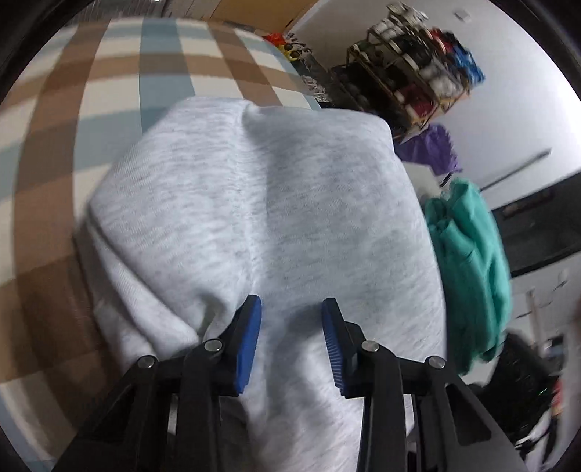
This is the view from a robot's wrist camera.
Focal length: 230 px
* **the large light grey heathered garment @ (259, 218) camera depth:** 14.0 centimeters
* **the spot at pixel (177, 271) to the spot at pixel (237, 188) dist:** 6.3 centimeters
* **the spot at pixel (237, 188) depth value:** 13.4 centimeters
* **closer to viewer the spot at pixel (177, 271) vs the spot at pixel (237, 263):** the spot at pixel (177, 271)
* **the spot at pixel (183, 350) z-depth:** 8.6 centimeters
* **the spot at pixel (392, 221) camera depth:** 15.2 centimeters
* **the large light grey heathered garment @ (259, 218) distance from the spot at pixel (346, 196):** 6.0 centimeters
